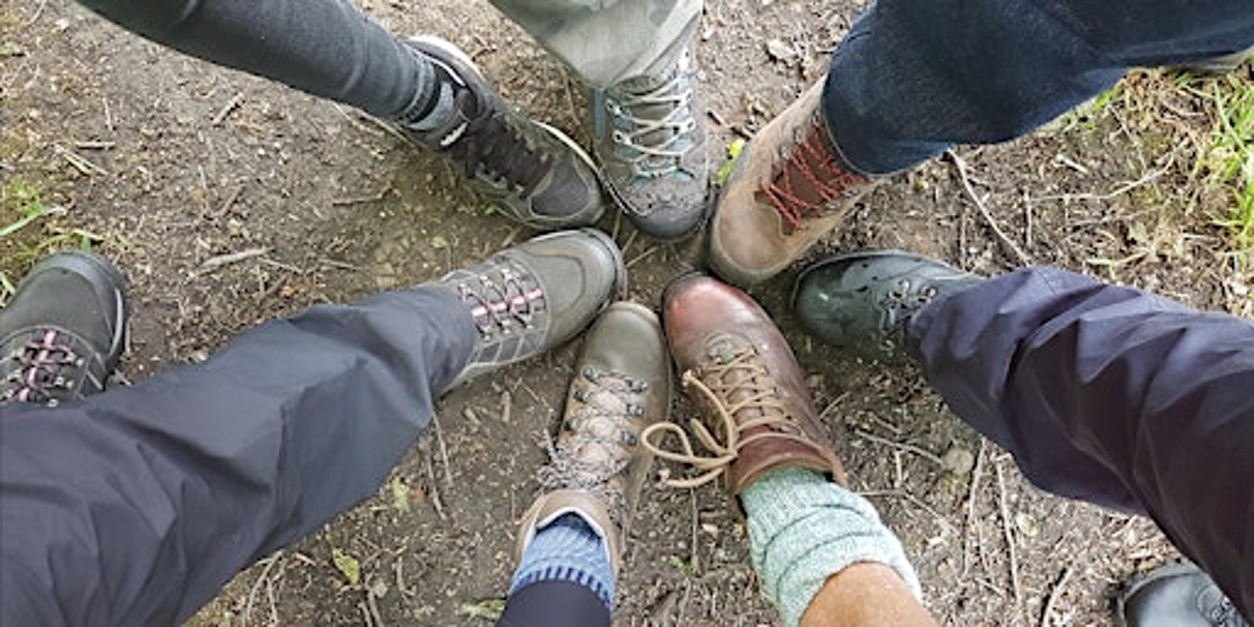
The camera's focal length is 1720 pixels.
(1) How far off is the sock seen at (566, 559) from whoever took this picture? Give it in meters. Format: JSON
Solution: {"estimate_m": 1.590}
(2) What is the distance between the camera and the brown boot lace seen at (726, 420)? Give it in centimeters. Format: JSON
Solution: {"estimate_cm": 164.9}
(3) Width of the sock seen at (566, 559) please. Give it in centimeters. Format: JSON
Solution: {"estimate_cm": 8.4}
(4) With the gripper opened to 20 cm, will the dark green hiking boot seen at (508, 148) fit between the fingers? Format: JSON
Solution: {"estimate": true}
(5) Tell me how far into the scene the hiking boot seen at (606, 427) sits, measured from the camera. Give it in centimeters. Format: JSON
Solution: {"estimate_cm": 172.1}
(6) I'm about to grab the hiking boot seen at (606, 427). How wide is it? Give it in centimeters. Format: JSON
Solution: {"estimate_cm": 9.5}
